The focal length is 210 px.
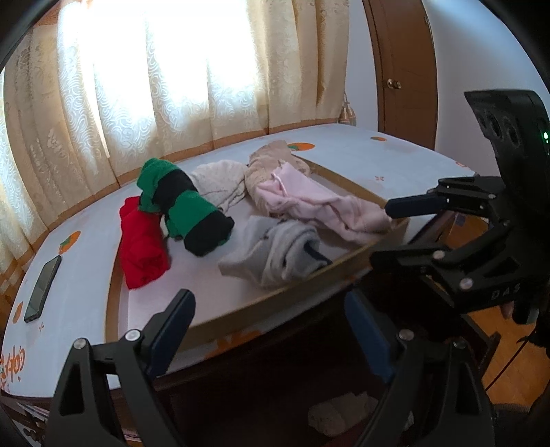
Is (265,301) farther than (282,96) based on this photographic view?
No

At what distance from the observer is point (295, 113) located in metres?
0.64

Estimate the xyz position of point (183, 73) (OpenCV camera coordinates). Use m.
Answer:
(-0.235, -0.434, 0.405)

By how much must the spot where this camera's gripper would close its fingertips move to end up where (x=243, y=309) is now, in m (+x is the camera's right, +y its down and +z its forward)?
(-0.018, 0.017, 0.007)

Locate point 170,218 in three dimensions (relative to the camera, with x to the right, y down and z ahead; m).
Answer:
(-0.114, -0.018, 0.220)

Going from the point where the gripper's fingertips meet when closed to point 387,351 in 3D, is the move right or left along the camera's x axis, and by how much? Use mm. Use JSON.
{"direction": "right", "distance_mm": 45}

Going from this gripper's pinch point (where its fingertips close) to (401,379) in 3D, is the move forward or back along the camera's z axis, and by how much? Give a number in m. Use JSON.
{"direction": "back", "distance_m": 0.085}

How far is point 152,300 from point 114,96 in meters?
0.54

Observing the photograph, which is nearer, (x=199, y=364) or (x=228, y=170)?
(x=199, y=364)

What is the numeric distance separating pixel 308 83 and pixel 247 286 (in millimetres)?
698

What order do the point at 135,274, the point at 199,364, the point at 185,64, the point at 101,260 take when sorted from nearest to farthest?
the point at 199,364 < the point at 135,274 < the point at 101,260 < the point at 185,64

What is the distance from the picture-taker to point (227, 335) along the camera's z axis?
14.8 centimetres

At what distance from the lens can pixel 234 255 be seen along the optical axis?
0.559ft

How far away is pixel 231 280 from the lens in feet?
0.64

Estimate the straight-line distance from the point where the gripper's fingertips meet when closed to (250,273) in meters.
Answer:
0.04

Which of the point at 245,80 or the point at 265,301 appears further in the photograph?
the point at 245,80

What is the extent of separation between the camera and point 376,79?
72.3 cm

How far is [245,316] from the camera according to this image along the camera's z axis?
143 millimetres

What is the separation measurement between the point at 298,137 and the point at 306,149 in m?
0.14

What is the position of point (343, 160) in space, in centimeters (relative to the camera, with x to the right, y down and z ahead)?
(15.1, -15.4, 39.5)

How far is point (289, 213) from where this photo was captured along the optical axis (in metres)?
0.19

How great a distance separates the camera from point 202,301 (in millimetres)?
179

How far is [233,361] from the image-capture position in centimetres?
13.9

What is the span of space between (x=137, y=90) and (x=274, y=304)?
1.979 feet

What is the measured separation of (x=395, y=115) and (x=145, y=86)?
1185 mm

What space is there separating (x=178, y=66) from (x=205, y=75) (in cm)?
8.4

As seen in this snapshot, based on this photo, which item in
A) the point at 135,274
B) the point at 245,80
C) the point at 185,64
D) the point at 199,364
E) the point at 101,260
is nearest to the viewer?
the point at 199,364
